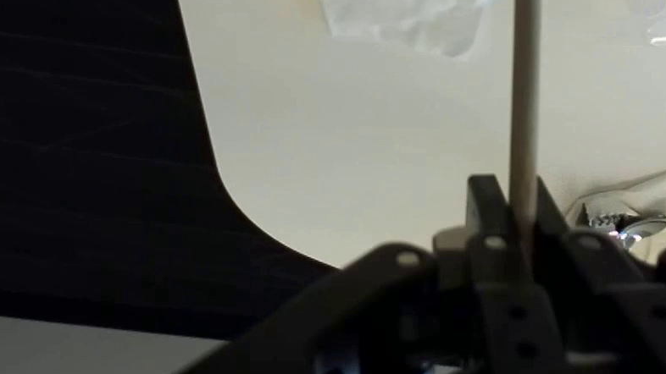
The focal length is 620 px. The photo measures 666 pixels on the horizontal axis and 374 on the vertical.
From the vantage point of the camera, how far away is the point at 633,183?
0.482 m

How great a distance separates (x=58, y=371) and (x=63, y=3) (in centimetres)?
151.8

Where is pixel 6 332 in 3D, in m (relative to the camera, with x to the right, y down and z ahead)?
(-1.214, 0.539, 2.496)

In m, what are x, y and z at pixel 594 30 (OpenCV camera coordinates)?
(0.167, -0.100, 0.379)

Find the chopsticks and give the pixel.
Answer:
(527, 27)

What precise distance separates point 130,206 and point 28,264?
0.611 meters

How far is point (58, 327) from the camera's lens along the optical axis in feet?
8.262

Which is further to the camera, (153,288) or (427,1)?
(153,288)

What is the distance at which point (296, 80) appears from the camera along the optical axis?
0.444 meters

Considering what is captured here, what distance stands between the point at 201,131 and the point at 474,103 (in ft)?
4.294

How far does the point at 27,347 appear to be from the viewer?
2.460 metres

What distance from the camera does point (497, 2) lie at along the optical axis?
37.2 centimetres

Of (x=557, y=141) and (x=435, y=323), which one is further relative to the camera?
(x=557, y=141)

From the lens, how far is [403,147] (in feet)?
1.587

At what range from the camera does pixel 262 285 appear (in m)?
2.272

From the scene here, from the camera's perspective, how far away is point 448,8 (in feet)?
1.239

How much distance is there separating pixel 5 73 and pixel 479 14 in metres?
1.525

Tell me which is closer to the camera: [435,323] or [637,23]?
[435,323]
